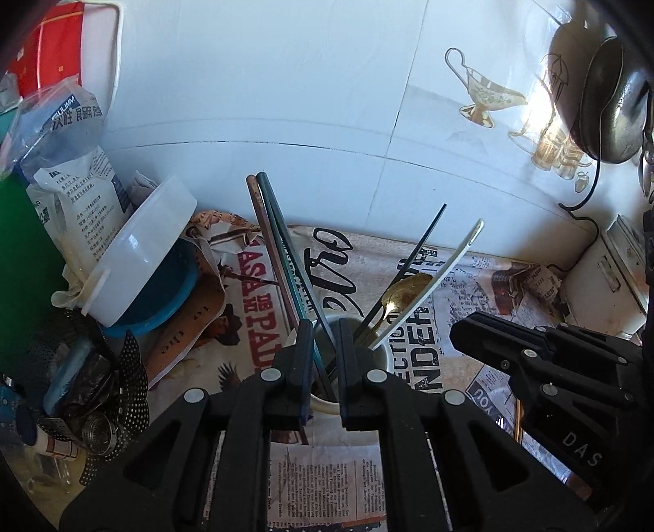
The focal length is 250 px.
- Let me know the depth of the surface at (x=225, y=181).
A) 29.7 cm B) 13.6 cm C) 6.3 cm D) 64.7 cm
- A)
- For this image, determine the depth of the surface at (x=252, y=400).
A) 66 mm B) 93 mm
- A)
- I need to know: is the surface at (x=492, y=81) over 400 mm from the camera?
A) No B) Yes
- A)
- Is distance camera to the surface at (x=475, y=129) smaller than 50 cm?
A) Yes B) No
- A)
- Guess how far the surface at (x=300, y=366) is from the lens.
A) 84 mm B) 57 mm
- A)
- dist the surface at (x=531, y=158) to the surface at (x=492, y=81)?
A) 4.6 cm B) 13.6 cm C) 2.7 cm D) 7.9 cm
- B)
